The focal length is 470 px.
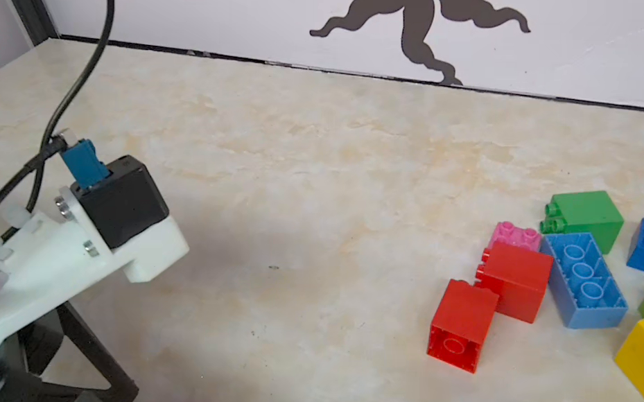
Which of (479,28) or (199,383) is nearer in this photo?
(199,383)

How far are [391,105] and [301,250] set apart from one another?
0.722 feet

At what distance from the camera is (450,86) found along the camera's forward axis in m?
0.59

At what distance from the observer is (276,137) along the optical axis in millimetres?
501

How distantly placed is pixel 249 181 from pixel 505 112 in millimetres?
271

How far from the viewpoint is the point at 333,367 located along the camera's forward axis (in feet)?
0.97

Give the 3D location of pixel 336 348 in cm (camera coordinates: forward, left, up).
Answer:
(30.7, -1.0, -9.4)

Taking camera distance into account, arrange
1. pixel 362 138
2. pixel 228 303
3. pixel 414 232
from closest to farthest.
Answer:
pixel 228 303 < pixel 414 232 < pixel 362 138

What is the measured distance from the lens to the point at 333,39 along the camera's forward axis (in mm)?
616

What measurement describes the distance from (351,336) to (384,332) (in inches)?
0.91

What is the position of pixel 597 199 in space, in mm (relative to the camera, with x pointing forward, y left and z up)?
(347, -203, -1)

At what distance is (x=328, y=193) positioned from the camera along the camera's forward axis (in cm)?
42.8

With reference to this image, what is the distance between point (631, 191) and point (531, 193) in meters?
0.08

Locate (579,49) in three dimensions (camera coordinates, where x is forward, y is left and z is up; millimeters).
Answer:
(517, -272, 145)

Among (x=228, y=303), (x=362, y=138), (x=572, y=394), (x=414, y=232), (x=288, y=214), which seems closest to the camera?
(x=572, y=394)

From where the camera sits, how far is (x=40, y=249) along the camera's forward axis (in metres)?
0.20

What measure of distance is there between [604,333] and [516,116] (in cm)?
25.0

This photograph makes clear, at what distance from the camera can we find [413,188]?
422 millimetres

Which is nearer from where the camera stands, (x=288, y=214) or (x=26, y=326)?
(x=26, y=326)

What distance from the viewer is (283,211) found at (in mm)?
414

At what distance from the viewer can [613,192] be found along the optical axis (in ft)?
1.30

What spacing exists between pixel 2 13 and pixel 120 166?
697 mm

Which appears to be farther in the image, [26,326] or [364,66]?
[364,66]
